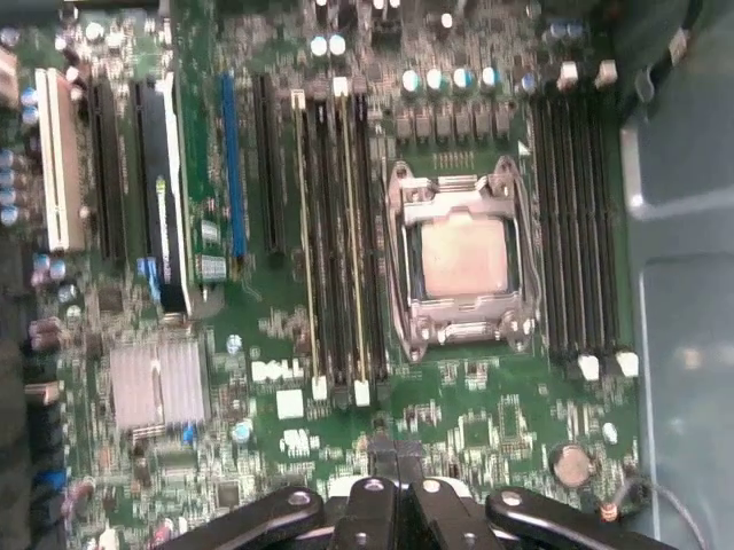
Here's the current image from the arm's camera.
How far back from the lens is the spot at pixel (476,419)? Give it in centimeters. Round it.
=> approx. 24 cm
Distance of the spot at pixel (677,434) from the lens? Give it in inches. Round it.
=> approx. 9 in
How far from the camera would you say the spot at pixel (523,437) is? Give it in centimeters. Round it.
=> approx. 24 cm
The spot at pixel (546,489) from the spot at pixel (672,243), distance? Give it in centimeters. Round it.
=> approx. 14 cm
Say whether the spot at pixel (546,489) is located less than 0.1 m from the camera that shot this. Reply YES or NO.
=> NO
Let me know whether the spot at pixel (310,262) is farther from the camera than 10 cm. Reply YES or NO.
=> YES
